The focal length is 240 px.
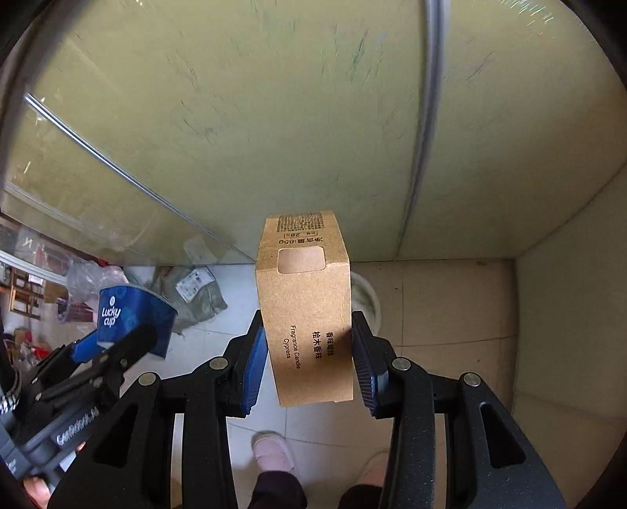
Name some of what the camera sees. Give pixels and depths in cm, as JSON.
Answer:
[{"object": "flattened brown cardboard box", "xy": [308, 309], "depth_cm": 9.9}]

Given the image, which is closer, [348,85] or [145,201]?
[348,85]

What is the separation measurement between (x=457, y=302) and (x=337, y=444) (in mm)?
453

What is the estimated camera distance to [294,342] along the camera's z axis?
10.2cm

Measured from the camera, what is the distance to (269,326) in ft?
0.328

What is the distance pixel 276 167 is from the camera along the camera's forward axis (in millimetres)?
206

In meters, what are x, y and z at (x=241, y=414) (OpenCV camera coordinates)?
(-0.020, 0.048, 0.062)

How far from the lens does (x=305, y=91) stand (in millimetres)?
125

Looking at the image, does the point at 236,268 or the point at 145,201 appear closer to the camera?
the point at 145,201

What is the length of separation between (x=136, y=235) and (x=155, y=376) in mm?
474

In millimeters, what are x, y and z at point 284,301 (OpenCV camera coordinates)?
(-9, 17, 97)

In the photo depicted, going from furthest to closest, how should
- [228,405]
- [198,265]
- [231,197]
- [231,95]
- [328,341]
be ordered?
[198,265]
[231,197]
[231,95]
[328,341]
[228,405]

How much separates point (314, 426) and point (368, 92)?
646 millimetres

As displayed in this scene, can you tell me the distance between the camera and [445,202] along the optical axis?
0.759 ft

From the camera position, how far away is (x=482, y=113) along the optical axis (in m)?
0.111

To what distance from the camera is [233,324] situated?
64.6cm

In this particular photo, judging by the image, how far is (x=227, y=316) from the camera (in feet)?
2.160

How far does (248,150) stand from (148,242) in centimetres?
41.4
